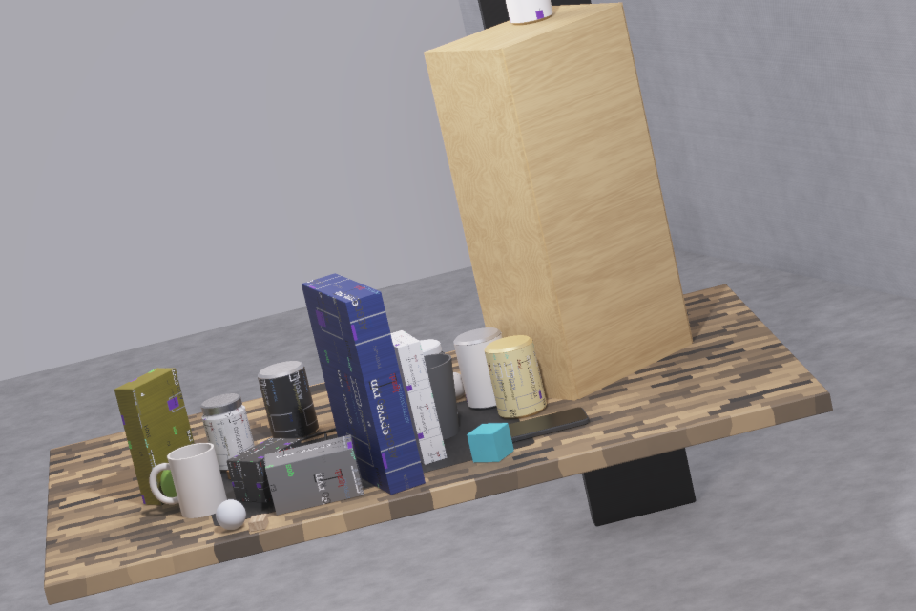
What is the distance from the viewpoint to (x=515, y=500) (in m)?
6.866

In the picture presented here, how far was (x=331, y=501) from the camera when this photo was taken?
4372mm

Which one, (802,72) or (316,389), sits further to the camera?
(802,72)

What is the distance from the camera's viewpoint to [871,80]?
24.963 ft

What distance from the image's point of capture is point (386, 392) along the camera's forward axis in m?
4.321

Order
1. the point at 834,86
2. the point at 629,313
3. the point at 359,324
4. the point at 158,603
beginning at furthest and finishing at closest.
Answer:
1. the point at 834,86
2. the point at 158,603
3. the point at 629,313
4. the point at 359,324

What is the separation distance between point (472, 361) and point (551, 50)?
486mm

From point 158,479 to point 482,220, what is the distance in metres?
0.621

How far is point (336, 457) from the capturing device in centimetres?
435.8

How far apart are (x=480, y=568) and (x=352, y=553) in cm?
40.0

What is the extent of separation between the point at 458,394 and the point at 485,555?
1861 mm

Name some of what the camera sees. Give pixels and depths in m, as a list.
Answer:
- cube (490, 442): 4.382 m
- box (153, 424): 4.533 m

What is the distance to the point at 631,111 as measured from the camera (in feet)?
15.269

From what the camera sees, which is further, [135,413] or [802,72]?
[802,72]

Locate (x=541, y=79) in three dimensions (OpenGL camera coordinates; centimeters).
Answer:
(12.3, 33.3, -452.8)

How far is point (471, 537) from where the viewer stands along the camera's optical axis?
21.923 feet

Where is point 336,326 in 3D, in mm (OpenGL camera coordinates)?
(-172, -29, -4349)

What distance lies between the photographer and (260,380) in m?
4.714
